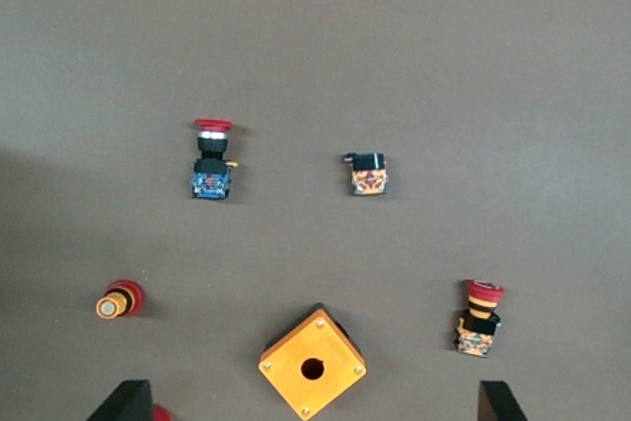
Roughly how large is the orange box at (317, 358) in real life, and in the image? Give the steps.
True span ≈ 8.4 cm
Edges: (279, 391), (347, 334)
Apparent span = √((347 − 279)² + (391 − 334)²) = 89 px
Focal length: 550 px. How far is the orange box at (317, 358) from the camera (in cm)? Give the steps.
Depth = focal length × true span ÷ apparent span = 550 × 8.4 ÷ 89 = 51.9 cm
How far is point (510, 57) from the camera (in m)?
0.590
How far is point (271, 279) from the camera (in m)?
0.582
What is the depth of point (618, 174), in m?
0.605
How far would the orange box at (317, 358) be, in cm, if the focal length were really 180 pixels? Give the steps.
Depth = focal length × true span ÷ apparent span = 180 × 8.4 ÷ 89 = 17.0 cm
